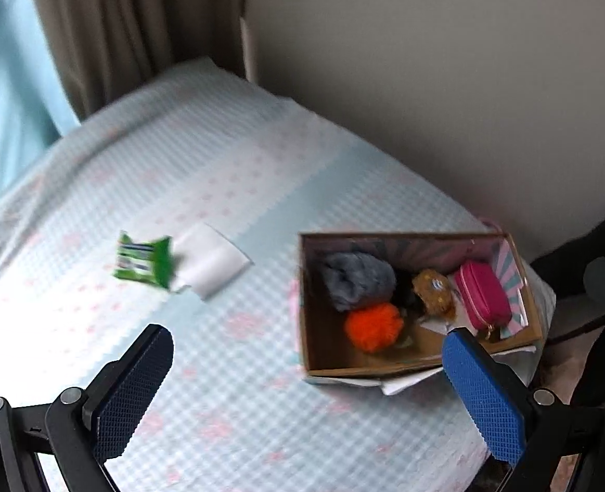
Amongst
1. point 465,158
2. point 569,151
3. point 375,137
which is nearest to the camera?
point 569,151

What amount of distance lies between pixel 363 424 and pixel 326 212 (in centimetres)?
36.2

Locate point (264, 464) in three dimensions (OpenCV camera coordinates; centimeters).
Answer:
(-5.3, 29.6, 35.9)

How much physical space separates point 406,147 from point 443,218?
0.669 ft

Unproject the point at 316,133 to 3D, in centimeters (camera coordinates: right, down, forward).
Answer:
(3.0, -24.9, 67.9)

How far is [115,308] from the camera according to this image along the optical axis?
0.462 meters

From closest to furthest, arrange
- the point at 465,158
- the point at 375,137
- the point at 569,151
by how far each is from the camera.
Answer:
the point at 569,151
the point at 465,158
the point at 375,137

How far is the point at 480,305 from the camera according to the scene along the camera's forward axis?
1.309 ft

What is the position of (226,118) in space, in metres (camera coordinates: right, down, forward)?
(-0.177, -0.295, 0.689)

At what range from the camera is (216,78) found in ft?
2.513

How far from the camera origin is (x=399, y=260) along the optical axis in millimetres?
433

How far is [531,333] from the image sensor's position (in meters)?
0.341

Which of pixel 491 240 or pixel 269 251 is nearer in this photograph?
pixel 491 240

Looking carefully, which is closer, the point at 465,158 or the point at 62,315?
the point at 62,315

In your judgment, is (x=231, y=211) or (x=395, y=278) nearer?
(x=395, y=278)

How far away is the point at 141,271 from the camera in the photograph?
0.469m

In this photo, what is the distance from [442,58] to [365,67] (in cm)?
19.0

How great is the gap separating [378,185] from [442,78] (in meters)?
0.251

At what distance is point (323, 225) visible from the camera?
55.9 cm

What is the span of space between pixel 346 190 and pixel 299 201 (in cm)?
9.5

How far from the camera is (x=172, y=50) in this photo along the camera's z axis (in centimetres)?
78.1

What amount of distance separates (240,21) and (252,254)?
73.8cm

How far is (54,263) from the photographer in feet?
1.613
